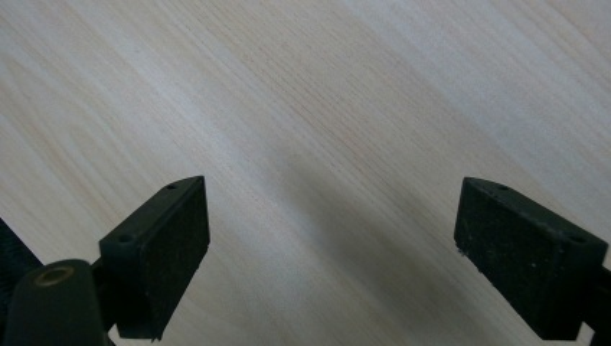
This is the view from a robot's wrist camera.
Q1. How far is the surface at (440, 209) from where the picture was taken? Roughly is fine.
A1. 5 inches

Q2. How far is the surface at (446, 159) from where the picture was taken? Roughly is fine.
A2. 5 inches

Q3. How far is the surface at (306, 18) from where the picture was taken? Roughly is fine.
A3. 5 inches

Q4. How far is the surface at (350, 267) from where the picture was taken? Roughly is fine.
A4. 5 inches

Q5. How far is the surface at (417, 216) from where the picture was taken? Roughly is fine.
A5. 5 inches

